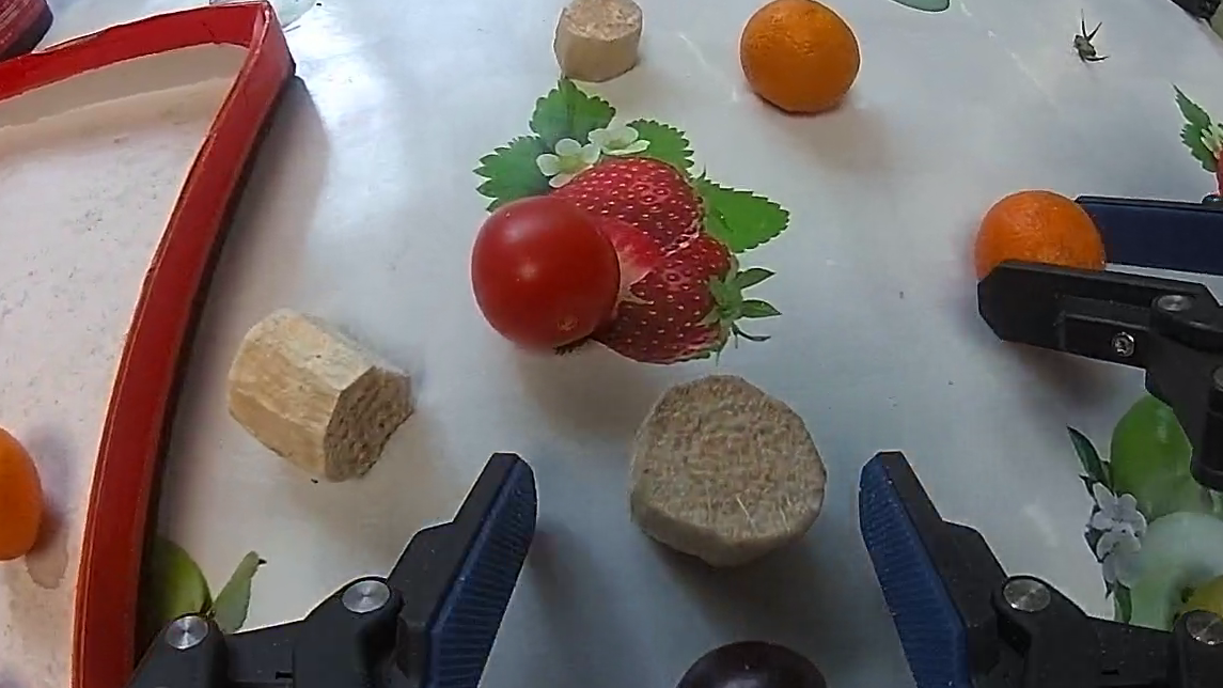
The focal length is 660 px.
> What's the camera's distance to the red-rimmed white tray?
170 mm.
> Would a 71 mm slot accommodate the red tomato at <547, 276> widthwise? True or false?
True.
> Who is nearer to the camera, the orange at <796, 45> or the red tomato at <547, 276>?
The red tomato.
